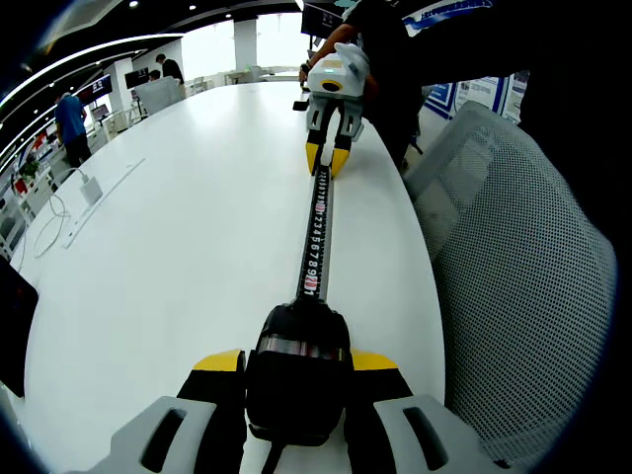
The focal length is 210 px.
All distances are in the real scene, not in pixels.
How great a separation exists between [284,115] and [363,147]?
0.298 meters

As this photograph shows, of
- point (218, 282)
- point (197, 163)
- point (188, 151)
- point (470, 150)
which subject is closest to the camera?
point (218, 282)

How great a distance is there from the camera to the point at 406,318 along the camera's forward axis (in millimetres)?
174

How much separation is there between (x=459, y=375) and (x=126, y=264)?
1.320 feet

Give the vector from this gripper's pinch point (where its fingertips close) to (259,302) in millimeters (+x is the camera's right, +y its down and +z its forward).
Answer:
(-45, -11, 64)

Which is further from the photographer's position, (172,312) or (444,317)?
(444,317)

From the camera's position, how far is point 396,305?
0.598ft

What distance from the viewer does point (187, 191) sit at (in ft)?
0.927

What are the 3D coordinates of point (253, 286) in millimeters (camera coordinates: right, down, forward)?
(-49, 35, 190)

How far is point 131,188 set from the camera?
299 millimetres

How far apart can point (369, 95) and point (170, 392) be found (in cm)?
43.4

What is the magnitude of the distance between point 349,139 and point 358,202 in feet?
0.317

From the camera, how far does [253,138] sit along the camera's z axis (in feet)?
1.335

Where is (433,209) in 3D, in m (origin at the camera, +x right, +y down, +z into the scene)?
(0.197, -0.061, 0.277)

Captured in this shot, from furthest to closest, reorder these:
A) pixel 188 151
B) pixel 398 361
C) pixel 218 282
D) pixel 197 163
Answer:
pixel 188 151 > pixel 197 163 > pixel 218 282 > pixel 398 361

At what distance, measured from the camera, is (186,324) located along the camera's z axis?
160 millimetres

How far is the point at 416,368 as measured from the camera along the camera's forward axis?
14.3 centimetres

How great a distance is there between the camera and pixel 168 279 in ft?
0.612

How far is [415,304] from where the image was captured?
7.19 inches

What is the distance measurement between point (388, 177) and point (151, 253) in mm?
372

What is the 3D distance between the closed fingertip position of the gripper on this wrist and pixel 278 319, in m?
0.037

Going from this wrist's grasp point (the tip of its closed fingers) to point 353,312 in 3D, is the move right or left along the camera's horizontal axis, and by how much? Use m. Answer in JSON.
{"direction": "right", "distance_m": 0.039}

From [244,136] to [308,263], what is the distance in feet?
1.211

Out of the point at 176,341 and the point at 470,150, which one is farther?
the point at 470,150

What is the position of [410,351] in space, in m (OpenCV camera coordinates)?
(0.093, 0.090, 0.154)

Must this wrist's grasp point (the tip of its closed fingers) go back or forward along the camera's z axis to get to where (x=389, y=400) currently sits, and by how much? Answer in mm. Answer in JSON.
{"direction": "back", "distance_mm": 59}

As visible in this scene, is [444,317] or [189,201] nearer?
[444,317]
